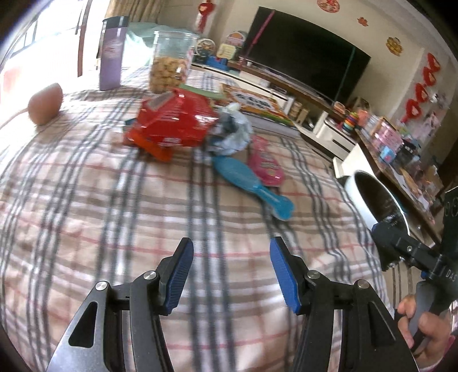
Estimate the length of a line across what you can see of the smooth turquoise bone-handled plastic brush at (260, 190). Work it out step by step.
Real size ~ 10.8 cm
Endpoints: (215, 157), (291, 214)
Size in pixels = sqrt((291 - 215)**2 + (214 - 157)**2) = 95 px
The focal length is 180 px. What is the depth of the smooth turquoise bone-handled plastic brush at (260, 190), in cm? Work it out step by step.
Depth = focal length * real size / size in pixels = 180 * 10.8 / 95 = 20.5 cm
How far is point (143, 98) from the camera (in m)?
0.29
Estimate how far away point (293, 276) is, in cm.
7.4
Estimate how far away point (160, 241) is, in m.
0.14
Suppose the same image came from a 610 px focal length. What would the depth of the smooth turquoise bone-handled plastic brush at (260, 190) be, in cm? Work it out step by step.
Depth = focal length * real size / size in pixels = 610 * 10.8 / 95 = 69.3 cm
